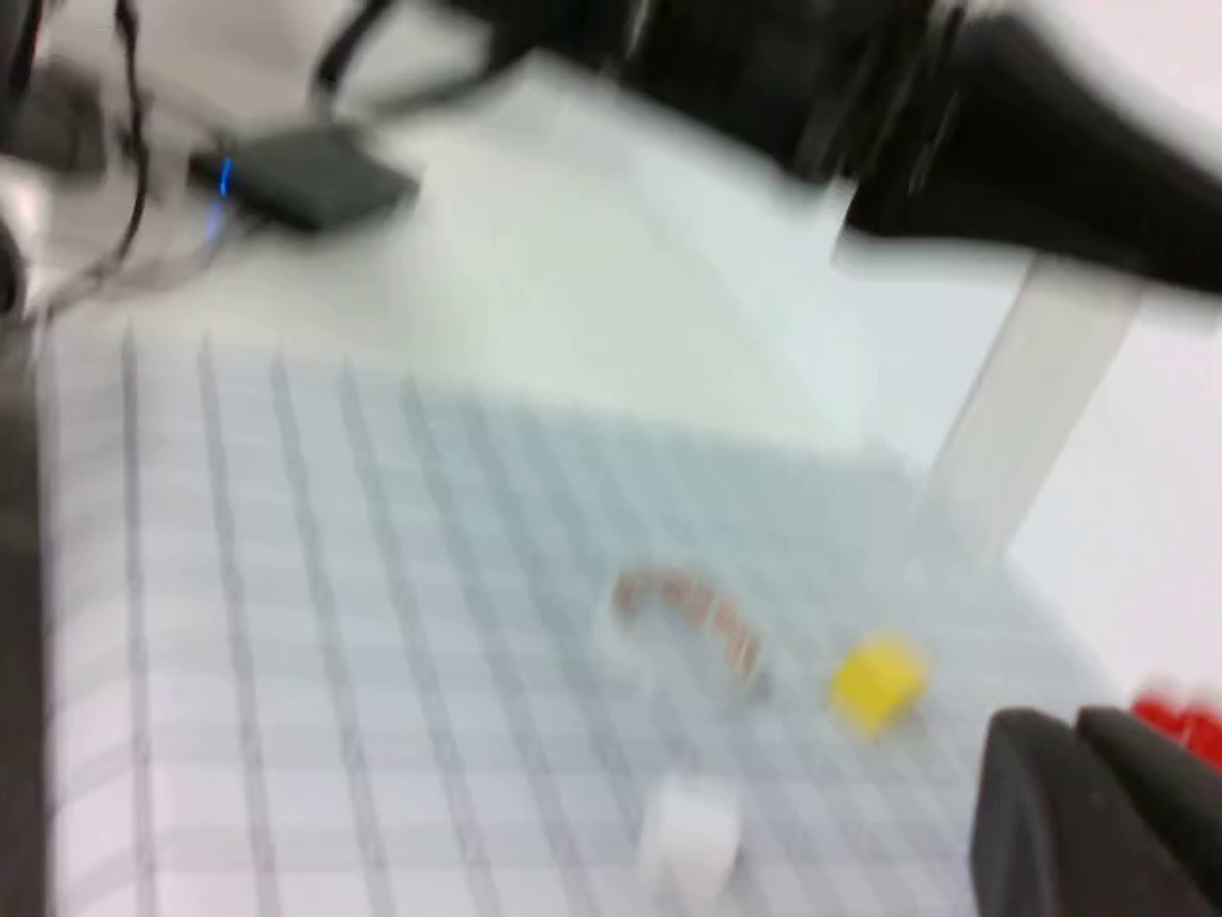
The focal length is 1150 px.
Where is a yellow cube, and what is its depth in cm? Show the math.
Pixel: (881, 679)
Edge pixels: (850, 655), (908, 708)
Size in pixels = √((908 − 850)² + (708 − 655)²) = 79 px
True size ≈ 3.8 cm
Distance from the camera = focal length × true size ÷ size in pixels = 1150 × 3.8 ÷ 79 = 55.3 cm
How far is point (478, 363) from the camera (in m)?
0.70
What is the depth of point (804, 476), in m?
0.74
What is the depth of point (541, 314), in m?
0.78
